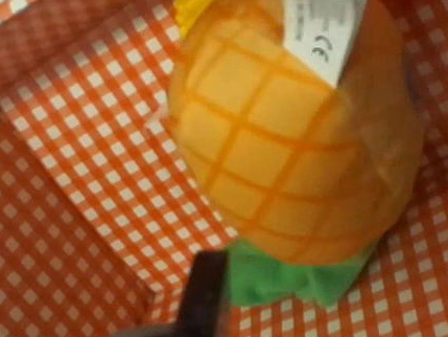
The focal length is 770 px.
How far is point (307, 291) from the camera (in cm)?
30.5
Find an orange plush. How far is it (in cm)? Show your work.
Position in the image: (300, 150)
Opposite edges: (179, 152), (408, 94)
Apparent size = √((408 - 179)² + (152 - 94)²) = 236 px
True size ≈ 7.6 cm
Depth = focal length × true size / apparent size = 770 × 7.6 / 236 = 24.8 cm
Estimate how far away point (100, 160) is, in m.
0.357
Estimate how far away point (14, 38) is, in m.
0.258
